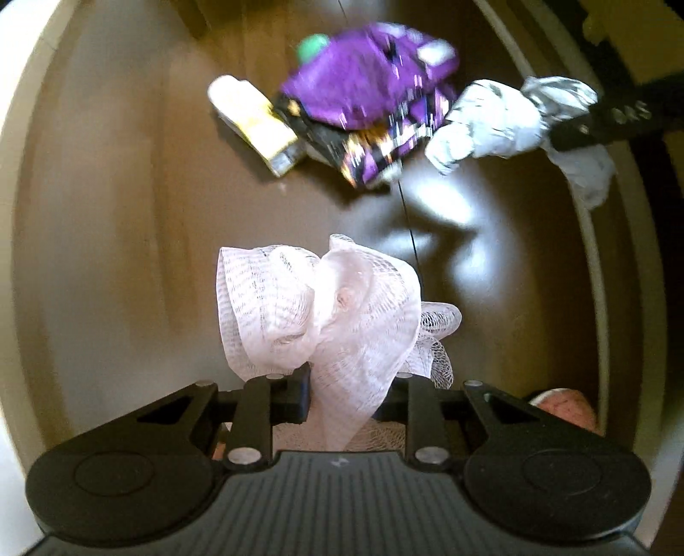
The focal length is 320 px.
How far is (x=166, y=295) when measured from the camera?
325 millimetres

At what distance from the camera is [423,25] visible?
0.320 meters

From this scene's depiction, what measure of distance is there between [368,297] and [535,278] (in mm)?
299

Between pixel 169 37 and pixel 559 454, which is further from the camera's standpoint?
pixel 169 37

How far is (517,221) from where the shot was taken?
314mm

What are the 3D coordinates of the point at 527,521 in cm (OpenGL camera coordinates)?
(3.2, -4.1, -3.6)

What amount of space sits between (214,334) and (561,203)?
43.3 centimetres

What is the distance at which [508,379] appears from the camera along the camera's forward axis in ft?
1.023

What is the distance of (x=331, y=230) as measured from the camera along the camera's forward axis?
32.0cm

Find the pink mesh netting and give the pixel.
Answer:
(338,317)

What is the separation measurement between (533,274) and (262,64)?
415mm

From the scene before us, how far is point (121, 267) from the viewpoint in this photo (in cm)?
32.8

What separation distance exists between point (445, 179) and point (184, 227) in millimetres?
292

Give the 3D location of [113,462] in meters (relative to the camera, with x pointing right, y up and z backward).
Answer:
(-0.048, -0.038, -0.047)

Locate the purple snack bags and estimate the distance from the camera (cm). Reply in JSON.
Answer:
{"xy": [368, 86], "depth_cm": 24.5}

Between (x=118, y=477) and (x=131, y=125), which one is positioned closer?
(x=118, y=477)

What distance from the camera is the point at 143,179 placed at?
32.8cm

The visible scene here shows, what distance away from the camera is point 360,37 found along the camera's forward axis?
0.243 m
